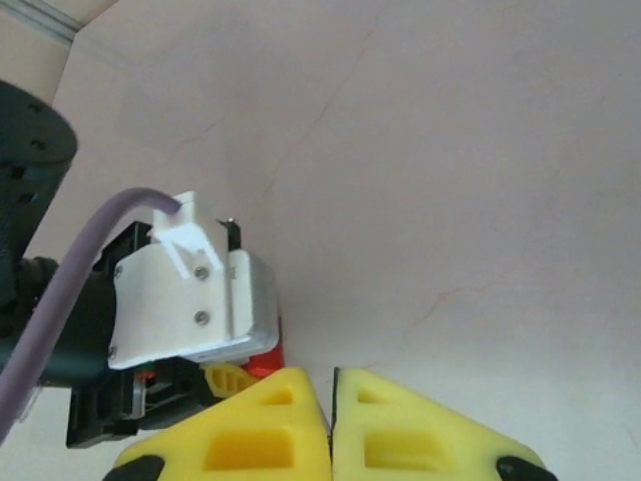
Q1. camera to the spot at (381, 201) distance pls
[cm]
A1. 30.3

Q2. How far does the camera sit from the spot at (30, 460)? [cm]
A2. 50.3

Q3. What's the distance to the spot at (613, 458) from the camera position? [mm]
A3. 195

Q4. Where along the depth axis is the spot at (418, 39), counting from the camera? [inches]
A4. 12.6

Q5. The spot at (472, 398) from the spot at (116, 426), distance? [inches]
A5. 6.4

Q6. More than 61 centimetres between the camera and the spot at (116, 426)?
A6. no

